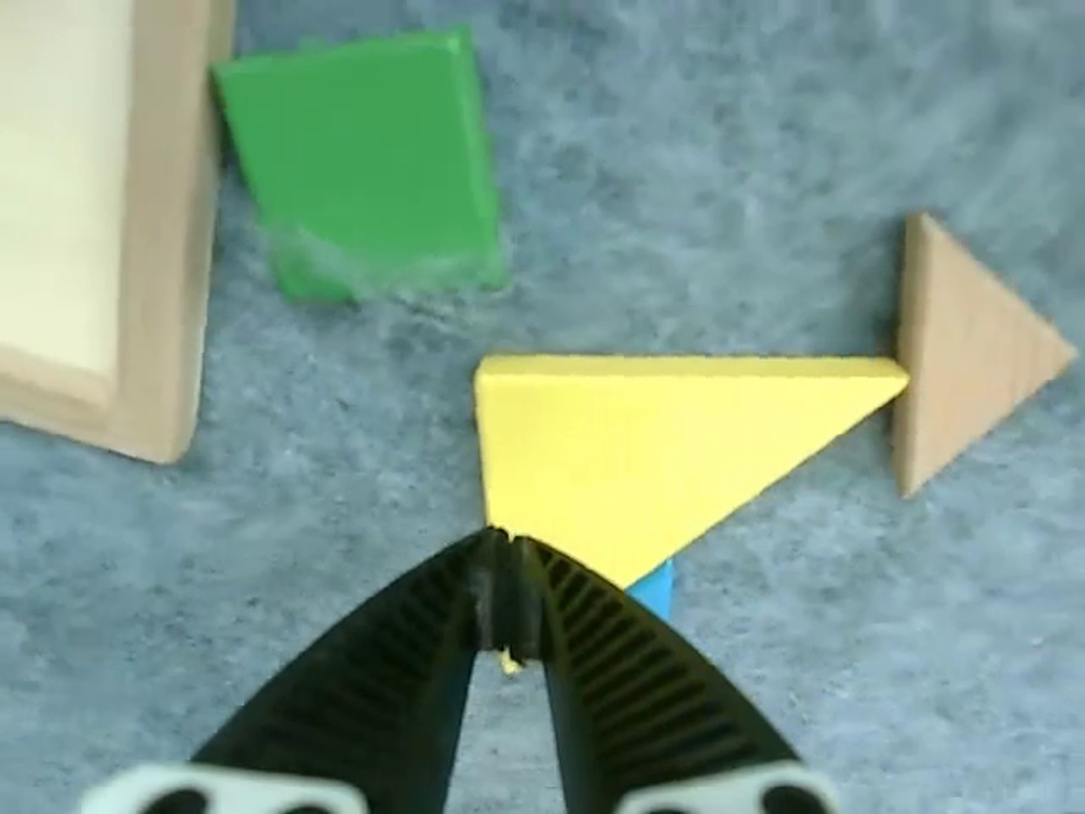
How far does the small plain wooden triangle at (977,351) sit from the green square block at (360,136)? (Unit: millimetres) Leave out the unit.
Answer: 95
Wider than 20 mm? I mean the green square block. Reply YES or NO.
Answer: YES.
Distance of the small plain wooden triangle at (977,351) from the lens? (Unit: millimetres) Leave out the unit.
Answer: 116
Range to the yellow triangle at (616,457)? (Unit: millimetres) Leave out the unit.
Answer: 127
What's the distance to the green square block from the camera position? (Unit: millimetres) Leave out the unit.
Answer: 105
